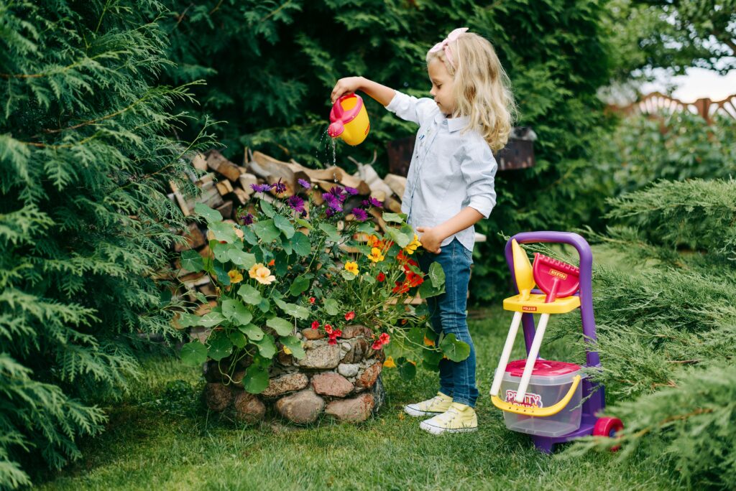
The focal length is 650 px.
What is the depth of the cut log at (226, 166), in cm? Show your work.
Opposite edges: (206, 155), (240, 175)
Real size ≈ 22.3 cm
Apparent size = √((240 − 206)² + (175 − 155)²) = 39 px
Depth = focal length × real size ÷ apparent size = 650 × 22.3 ÷ 39 = 371.7 cm
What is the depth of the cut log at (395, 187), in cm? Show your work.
Opposite edges: (400, 175), (400, 199)
Real size ≈ 14.9 cm
Apparent size = 199 − 175 = 24 px
Depth = focal length × real size ÷ apparent size = 650 × 14.9 ÷ 24 = 403.5 cm
